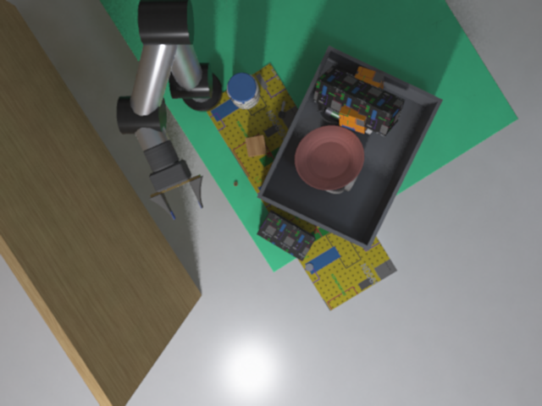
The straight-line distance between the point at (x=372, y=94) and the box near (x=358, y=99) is 0.04 meters.
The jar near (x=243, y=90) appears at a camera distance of 1.38 meters.
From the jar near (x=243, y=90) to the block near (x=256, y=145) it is 0.16 meters.
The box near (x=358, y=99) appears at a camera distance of 1.33 meters.
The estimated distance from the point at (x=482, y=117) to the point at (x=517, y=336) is 1.01 meters.
